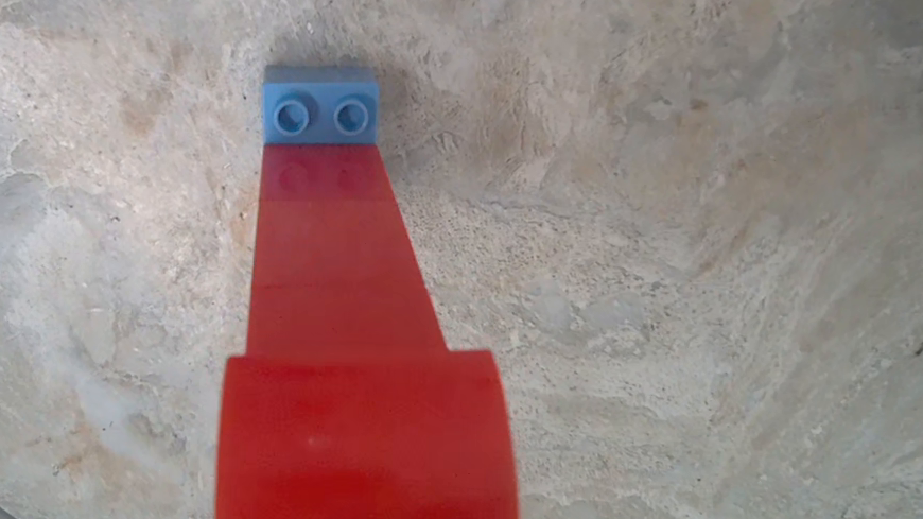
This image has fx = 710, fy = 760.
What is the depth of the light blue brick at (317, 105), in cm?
19.1
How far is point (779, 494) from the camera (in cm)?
28.9
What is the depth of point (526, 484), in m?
0.274
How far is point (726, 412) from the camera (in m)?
0.271
